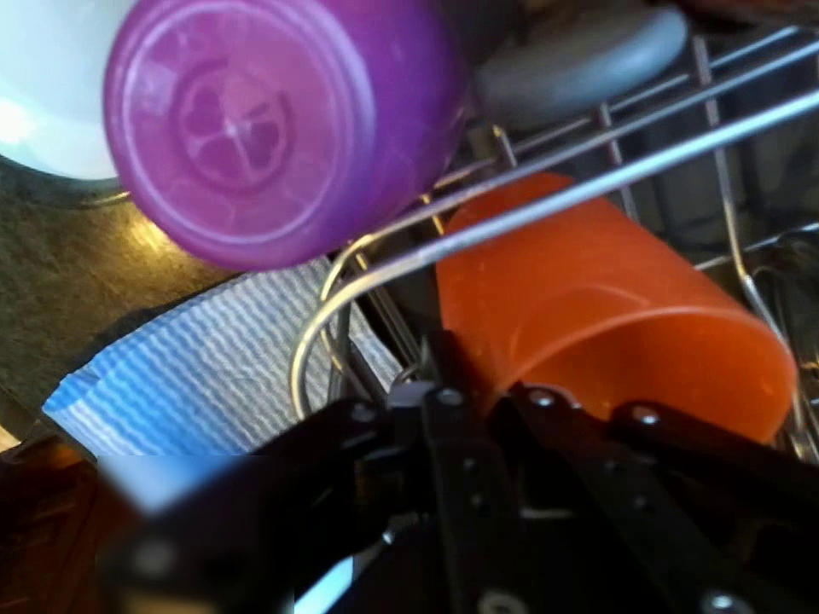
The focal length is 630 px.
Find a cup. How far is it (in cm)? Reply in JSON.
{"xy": [285, 103], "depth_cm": 11.1}
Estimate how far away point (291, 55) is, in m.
0.11
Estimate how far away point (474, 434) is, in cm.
11.0
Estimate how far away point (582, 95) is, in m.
0.12
